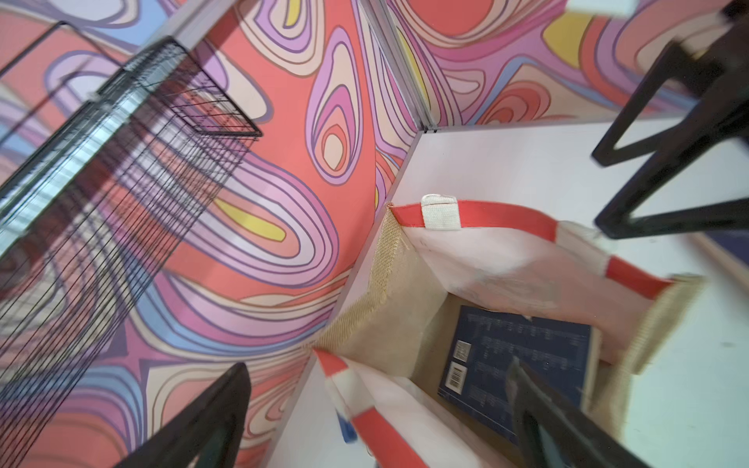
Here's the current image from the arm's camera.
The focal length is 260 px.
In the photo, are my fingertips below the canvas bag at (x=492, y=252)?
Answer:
Yes.
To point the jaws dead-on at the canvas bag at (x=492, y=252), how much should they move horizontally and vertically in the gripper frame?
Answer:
The gripper should go 0.129 metres to the right and 0.063 metres down.
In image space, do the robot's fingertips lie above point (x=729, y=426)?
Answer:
Yes.
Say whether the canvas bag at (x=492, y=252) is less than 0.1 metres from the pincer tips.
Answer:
no
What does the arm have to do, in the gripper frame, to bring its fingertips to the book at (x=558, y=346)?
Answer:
Measured from the fingertips in the gripper frame, the book at (x=558, y=346) lies 0.207 metres to the right, 0.157 metres down and 0.147 metres forward.
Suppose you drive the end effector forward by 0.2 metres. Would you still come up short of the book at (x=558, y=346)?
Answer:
no
